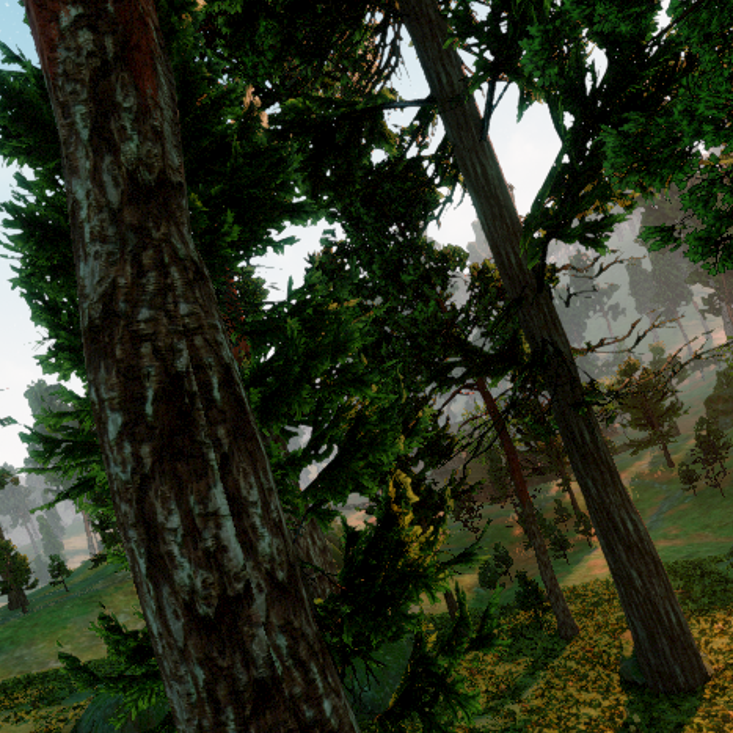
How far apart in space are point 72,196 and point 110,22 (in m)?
0.95

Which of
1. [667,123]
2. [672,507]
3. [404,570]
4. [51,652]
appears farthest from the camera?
[672,507]

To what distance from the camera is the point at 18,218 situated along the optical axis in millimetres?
5946

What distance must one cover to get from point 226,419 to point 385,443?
3.84 meters

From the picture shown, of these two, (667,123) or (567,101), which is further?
(567,101)

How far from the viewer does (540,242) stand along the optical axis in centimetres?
1560

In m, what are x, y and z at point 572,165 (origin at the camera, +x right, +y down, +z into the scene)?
(5.75, -5.51, 14.33)

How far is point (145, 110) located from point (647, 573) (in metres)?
19.0

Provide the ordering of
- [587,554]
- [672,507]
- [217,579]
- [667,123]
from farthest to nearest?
[672,507], [587,554], [667,123], [217,579]

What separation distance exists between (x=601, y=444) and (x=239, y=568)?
56.5ft

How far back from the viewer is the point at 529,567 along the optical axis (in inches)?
1759

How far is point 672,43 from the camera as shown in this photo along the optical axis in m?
11.8

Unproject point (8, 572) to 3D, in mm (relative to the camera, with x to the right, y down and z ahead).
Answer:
(-31079, 18109, 43735)

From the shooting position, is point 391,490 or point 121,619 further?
point 121,619

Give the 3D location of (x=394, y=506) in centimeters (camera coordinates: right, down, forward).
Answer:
(44, 216, 749)

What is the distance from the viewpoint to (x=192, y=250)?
9.32 ft

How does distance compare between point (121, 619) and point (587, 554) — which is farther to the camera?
point (587, 554)

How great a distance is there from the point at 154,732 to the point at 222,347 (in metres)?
3.93

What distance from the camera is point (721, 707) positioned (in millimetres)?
13880

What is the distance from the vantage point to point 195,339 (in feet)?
8.46

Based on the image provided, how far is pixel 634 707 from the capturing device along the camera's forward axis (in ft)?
50.2

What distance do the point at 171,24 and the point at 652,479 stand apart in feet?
209

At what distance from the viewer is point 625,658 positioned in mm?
17301
